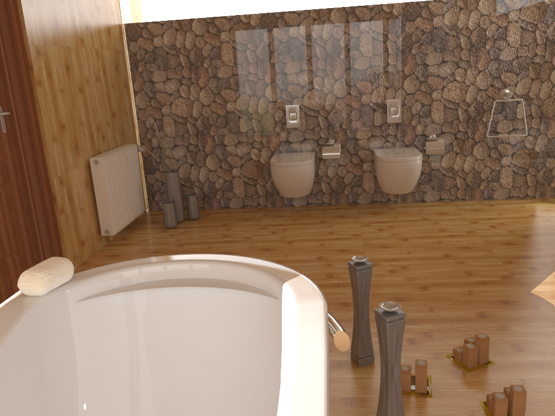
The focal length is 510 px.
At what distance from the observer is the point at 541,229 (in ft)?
12.2

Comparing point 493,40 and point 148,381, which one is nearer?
point 148,381

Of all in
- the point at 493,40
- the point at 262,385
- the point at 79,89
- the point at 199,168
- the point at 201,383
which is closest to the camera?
the point at 262,385

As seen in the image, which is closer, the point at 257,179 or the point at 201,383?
the point at 201,383

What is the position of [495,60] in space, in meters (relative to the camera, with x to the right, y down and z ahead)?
(1.80, -1.22, 4.23)

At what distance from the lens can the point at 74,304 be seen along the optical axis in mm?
1497

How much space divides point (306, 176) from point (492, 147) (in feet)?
5.43

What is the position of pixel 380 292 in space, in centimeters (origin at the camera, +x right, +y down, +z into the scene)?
(58, 48, 289)

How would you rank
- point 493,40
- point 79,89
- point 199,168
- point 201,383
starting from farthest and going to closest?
1. point 199,168
2. point 493,40
3. point 79,89
4. point 201,383

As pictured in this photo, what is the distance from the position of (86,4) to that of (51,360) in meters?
3.22

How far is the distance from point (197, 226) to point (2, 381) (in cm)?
313

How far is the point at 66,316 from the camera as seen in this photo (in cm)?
148

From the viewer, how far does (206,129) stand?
4657 mm

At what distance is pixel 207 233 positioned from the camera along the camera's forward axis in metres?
4.16

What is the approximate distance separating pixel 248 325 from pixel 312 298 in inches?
13.4

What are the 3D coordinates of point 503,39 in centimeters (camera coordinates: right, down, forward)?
(186, -138, 418)

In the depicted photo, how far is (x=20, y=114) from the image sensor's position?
3.17 m

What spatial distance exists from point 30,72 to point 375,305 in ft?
8.16

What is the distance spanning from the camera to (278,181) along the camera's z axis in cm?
427

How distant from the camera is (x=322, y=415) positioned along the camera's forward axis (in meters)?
1.00

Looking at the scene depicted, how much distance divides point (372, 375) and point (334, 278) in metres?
1.03

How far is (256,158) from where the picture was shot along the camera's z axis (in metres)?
4.68

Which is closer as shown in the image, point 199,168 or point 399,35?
point 399,35
